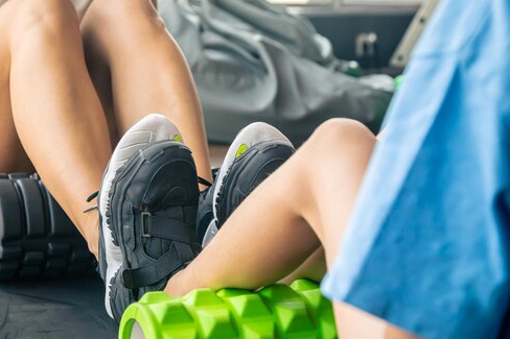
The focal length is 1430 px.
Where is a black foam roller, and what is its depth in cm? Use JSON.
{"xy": [25, 232], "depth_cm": 196.2}
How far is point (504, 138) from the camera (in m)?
1.024
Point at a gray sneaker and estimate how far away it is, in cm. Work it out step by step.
Pixel: (146, 213)
Opposite edges: (119, 319), (161, 117)
Size in the image = √((161 - 119)² + (319 - 117)²) = 206 px
True size ≈ 24.7 cm
Depth = focal length · true size / size in the image = 1430 · 24.7 / 206 = 171.5 cm
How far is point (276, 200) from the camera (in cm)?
140.6
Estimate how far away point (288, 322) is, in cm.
156.9
